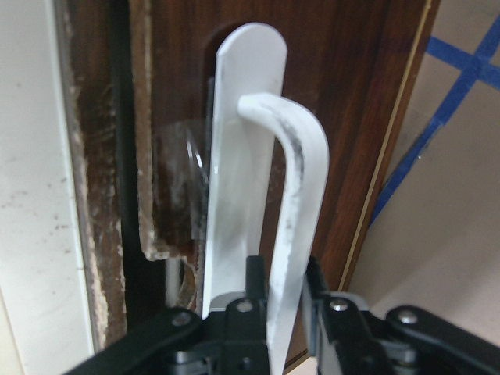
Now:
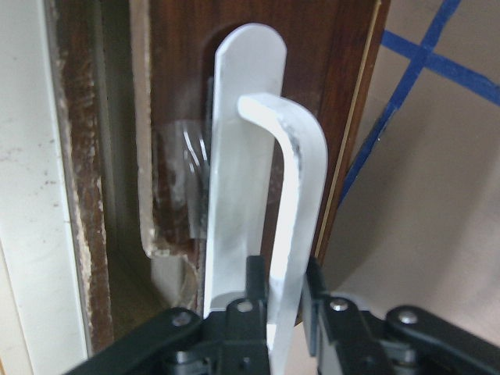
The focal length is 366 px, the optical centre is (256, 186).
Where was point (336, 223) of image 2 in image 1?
[365, 244]
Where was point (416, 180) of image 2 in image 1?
[462, 203]
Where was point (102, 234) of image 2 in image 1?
[121, 281]
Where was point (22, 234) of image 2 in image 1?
[28, 287]
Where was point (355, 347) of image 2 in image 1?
on the gripper
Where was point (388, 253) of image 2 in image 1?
[425, 280]
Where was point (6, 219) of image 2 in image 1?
[9, 273]
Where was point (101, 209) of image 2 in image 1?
[120, 254]
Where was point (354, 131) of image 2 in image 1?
[391, 147]
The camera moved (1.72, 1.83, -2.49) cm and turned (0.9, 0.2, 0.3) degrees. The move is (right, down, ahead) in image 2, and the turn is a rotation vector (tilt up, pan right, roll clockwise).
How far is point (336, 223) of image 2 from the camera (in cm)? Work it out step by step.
Match in image 1: (365, 244)
Lens distortion: small
Without the rotation = (365, 244) rotated by (-0.9, -0.2, -0.3) degrees = (364, 249)
Disparity in x = 364 - 336 = 28 px
Pixels from centre = 364 - 256 = 108 px
Depth = (focal length × move right - pixels from centre × move ahead) / disparity = (366 × 1.72 - 108 × (-2.49)) / 28 = (629.52 - (-268.92)) / 28 = 898.44 / 28 = 32.1 cm
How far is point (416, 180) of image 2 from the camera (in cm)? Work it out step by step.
Match in image 1: (462, 203)
Lens distortion: small
Without the rotation = (462, 203) rotated by (-0.9, -0.2, -0.3) degrees = (461, 208)
Disparity in x = 461 - 416 = 45 px
Pixels from centre = 461 - 256 = 205 px
Depth = (focal length × move right - pixels from centre × move ahead) / disparity = (366 × 1.72 - 205 × (-2.49)) / 45 = (629.52 - (-510.45)) / 45 = 1139.97 / 45 = 25.3 cm
